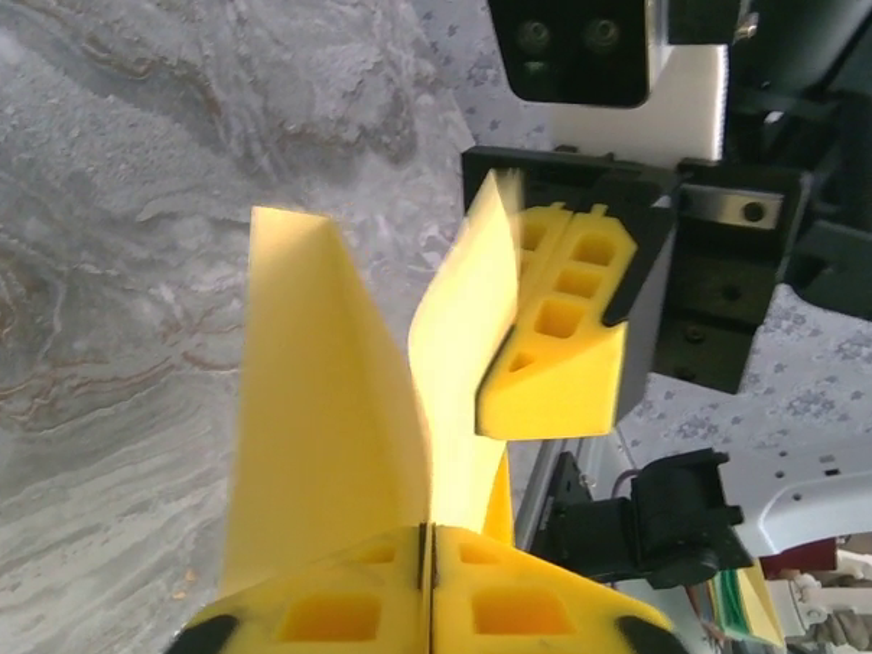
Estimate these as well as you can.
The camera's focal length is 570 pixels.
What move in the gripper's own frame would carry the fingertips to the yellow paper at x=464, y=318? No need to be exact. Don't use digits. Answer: one centimetre right; three centimetres up; four centimetres forward
